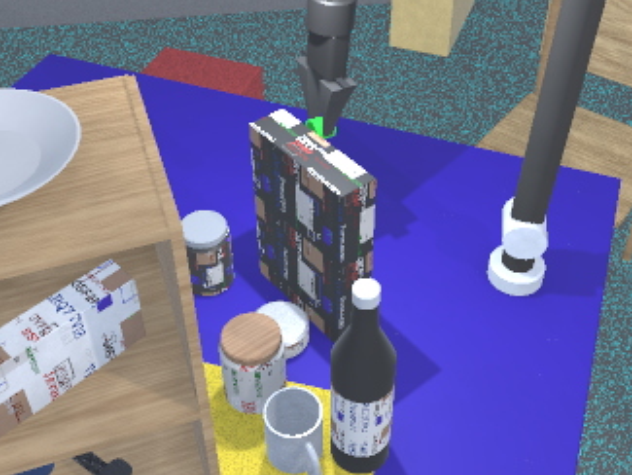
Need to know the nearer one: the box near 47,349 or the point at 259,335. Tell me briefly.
The box near 47,349.

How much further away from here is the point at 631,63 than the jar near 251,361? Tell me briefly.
About 1.146 meters further away.

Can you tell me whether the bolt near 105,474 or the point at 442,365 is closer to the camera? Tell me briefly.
The bolt near 105,474.

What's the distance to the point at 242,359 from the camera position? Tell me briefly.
About 1.057 meters from the camera.

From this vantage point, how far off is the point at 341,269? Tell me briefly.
Approximately 1.098 meters.

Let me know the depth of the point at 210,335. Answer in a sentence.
Its depth is about 1.232 meters.

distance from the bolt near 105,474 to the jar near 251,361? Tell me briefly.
Around 0.213 meters.

